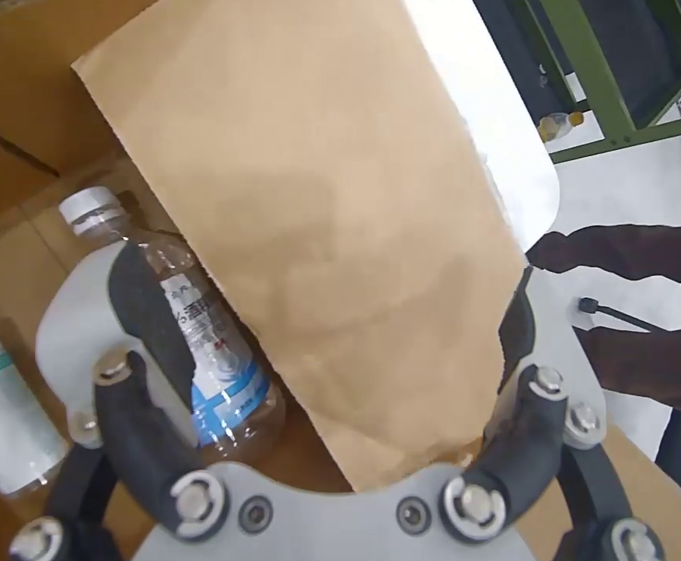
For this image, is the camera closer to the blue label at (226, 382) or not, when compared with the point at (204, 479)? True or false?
False.

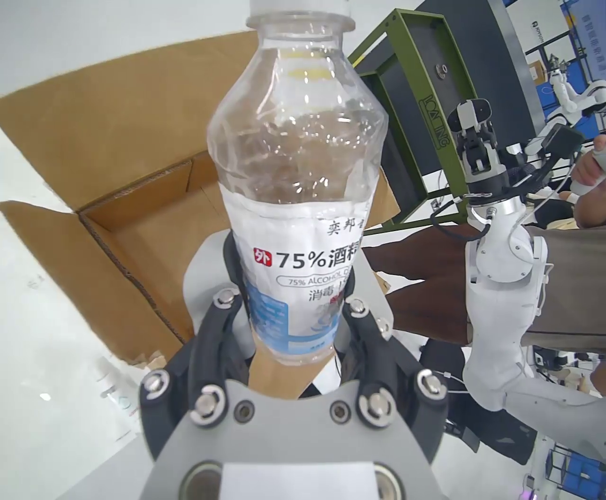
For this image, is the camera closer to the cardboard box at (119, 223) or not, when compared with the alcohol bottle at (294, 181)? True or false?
False.

